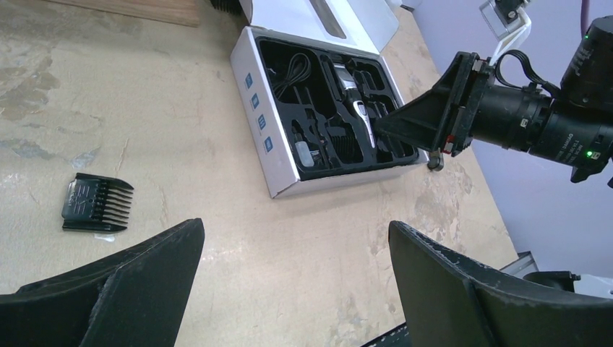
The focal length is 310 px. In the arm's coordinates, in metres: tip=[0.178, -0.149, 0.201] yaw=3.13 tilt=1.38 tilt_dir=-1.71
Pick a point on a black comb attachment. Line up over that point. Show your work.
Black comb attachment: at (98, 195)
Spot straight below the gripper: (189, 284)
Offset right in the picture ≈ -0.091 m
Offset up in the picture ≈ 0.063 m
Picture right, in the arm's axes = (cos(yaw), sin(yaw)) = (cos(3.13), sin(3.13)) = (-1.000, 0.012)
Picture up, in the arm's axes = (-sin(yaw), cos(yaw)) = (-0.012, -1.000)
Move = offset right * picture right + offset up * picture up = -0.091 * (-1.000, 0.012) + 0.063 * (-0.012, -1.000) = (0.090, -0.064) m
New position = tip + move = (0.178, -0.149) + (0.090, -0.064) = (0.268, -0.213) m
Distance to move = sqrt(0.090^2 + (-0.064)^2) = 0.110 m
Lined up before moving (within 0.02 m)? 0.110 >= 0.02, so no
